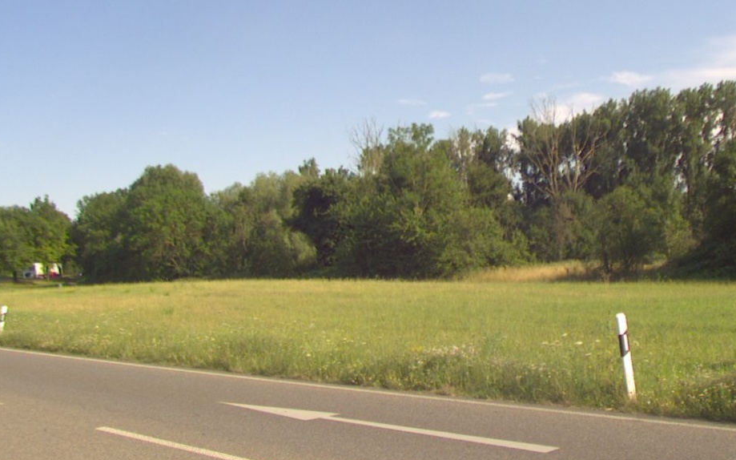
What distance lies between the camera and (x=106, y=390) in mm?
11740

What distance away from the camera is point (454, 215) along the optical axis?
62.5m

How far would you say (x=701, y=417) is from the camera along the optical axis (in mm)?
7886

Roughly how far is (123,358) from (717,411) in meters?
12.4

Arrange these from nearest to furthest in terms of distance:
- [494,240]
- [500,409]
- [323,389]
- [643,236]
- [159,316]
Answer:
[500,409] < [323,389] < [159,316] < [643,236] < [494,240]

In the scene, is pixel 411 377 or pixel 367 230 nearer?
pixel 411 377

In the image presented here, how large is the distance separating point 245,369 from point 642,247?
37668 mm

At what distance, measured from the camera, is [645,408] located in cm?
848

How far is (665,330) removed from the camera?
15325 mm

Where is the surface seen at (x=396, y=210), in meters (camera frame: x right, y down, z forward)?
(2.40, -1.54, 66.37)

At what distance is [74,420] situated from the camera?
900 cm

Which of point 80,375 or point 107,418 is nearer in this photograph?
point 107,418

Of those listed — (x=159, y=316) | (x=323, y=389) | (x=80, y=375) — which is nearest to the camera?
(x=323, y=389)

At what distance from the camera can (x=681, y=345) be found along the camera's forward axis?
13180 millimetres

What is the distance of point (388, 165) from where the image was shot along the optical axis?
77.2 metres

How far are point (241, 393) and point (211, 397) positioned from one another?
1.32 feet

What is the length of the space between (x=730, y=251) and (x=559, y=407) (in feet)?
127

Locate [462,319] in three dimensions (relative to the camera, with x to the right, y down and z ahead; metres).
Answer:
(2.53, 2.31, 20.96)

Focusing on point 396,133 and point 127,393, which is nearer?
point 127,393

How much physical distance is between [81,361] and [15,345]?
5.42 m

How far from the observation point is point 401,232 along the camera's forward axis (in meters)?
68.6

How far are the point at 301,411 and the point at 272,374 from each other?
379cm

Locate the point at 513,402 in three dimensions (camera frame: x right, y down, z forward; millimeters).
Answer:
(1775, 2034, 9497)
